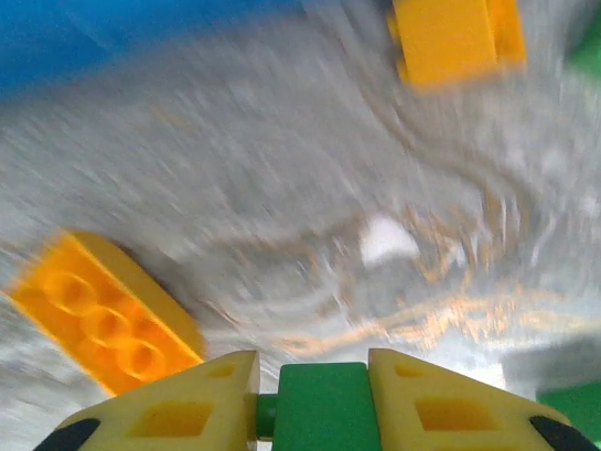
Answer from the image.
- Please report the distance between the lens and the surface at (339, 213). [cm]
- Along the camera's viewing axis, the surface at (339, 213) is 16.2 centimetres out.
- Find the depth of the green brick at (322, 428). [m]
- In this image, the depth of the green brick at (322, 428) is roughly 0.072 metres.
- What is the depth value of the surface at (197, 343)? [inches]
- The estimated depth of the surface at (197, 343) from the camera is 6.0 inches.
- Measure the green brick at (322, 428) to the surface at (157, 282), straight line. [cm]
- A string stretched from the green brick at (322, 428) to the surface at (157, 282) would measure 11.1 centimetres.
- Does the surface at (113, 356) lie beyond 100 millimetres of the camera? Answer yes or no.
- Yes.
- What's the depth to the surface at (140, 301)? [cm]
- The z-distance from the camera to the surface at (140, 301) is 14.3 centimetres.
